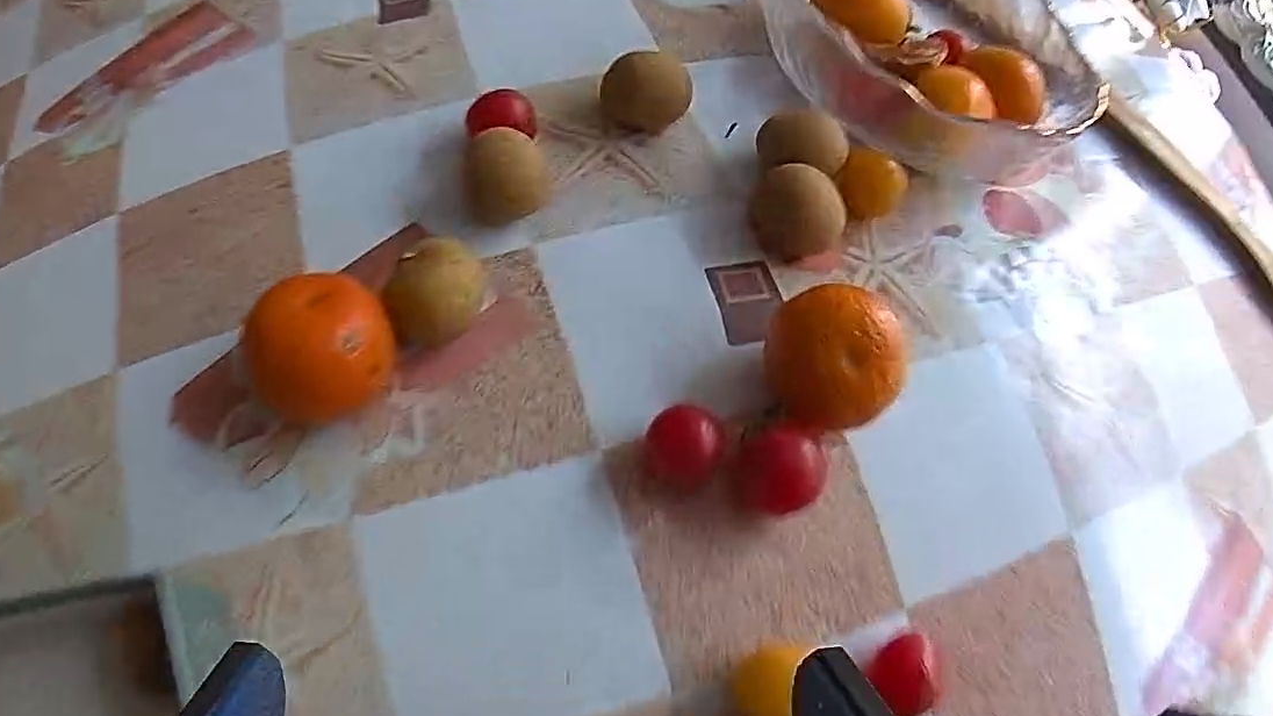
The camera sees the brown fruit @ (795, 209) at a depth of seven inches.
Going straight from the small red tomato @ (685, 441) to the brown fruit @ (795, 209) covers three inches.
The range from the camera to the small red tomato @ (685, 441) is six inches.
